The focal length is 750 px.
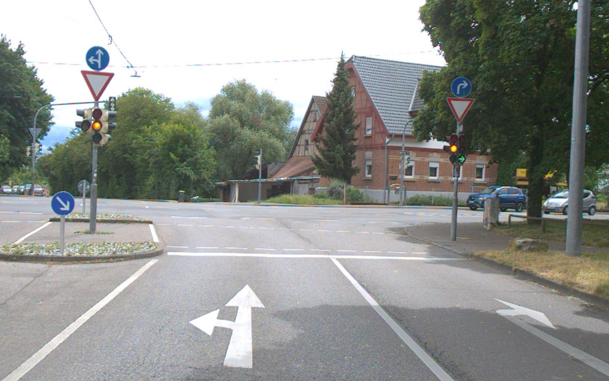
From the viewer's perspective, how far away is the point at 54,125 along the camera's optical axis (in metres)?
77.5

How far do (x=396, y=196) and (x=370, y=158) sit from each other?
3.71 m

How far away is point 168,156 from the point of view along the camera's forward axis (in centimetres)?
6765

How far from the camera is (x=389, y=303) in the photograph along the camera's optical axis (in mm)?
10127

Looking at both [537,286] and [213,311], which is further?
[537,286]

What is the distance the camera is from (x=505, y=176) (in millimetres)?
56834

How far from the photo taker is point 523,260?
15283 mm

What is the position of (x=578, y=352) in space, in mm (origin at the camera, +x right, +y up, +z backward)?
(2674, -1500, -7502)

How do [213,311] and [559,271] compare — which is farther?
[559,271]

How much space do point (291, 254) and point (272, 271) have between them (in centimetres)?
295

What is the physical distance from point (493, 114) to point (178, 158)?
4167 cm

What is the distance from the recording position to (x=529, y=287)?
12.7 m

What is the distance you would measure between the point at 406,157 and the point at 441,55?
70.0 ft

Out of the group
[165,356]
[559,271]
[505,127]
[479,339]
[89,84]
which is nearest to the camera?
[165,356]

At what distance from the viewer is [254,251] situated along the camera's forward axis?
641 inches

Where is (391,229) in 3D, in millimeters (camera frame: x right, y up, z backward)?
(3270, -1402, -28639)

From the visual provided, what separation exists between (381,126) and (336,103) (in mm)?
3553

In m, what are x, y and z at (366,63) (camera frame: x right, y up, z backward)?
(4.69, 9.19, -57.71)

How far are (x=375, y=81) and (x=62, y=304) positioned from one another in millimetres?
49443

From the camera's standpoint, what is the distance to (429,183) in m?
55.2

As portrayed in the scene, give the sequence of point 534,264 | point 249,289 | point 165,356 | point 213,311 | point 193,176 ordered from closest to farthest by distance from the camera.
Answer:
point 165,356
point 213,311
point 249,289
point 534,264
point 193,176

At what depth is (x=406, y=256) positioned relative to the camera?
56.6ft

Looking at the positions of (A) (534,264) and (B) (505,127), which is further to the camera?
(B) (505,127)
